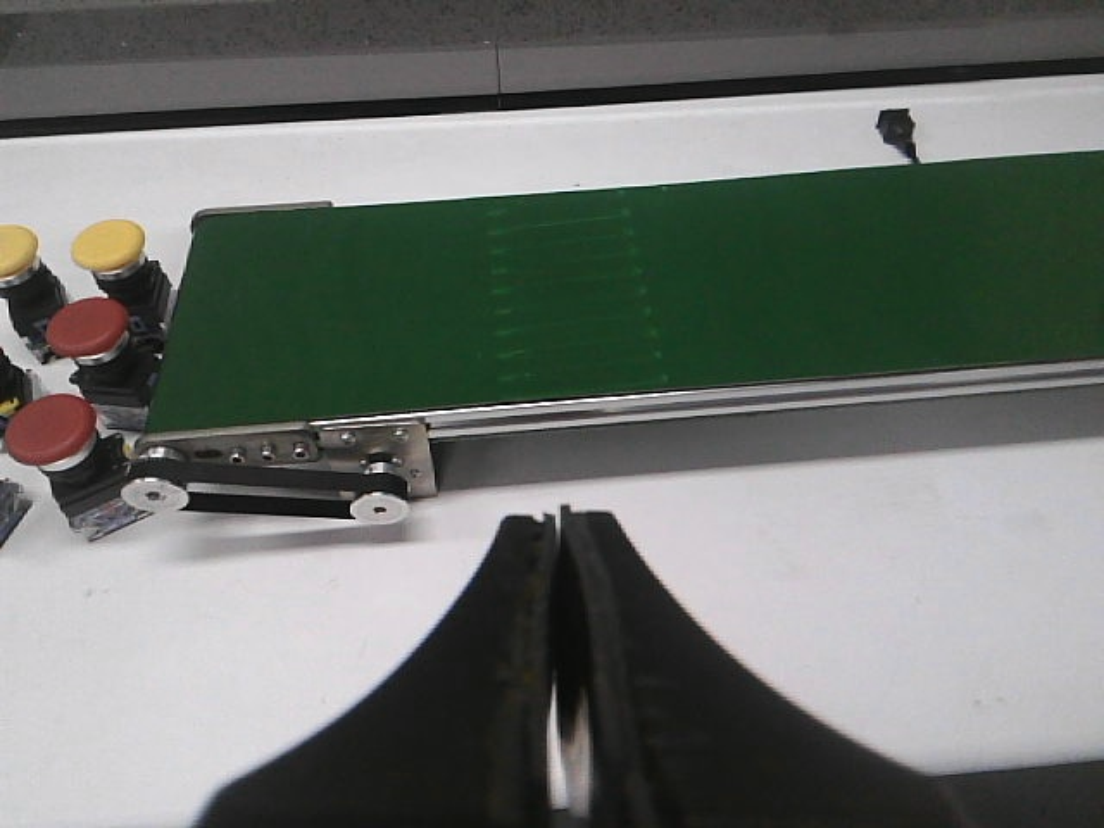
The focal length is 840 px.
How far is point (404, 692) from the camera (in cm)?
7.1
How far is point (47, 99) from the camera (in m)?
0.624
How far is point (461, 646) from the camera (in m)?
0.080
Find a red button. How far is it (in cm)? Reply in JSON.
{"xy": [52, 426], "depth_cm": 38.3}
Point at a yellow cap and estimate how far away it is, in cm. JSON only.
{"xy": [109, 245], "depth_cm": 45.7}
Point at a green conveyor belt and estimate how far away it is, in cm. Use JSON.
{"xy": [335, 311], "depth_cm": 43.2}
